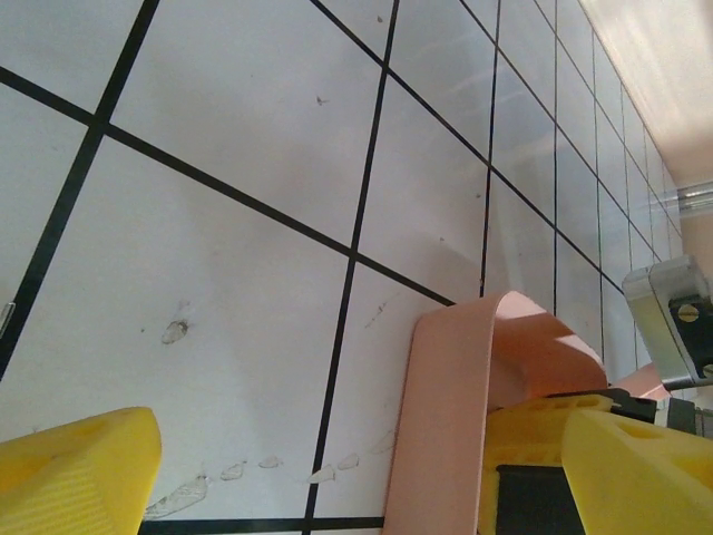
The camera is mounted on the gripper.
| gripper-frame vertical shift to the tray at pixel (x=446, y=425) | 5.2 cm down |
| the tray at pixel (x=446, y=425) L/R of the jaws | right |
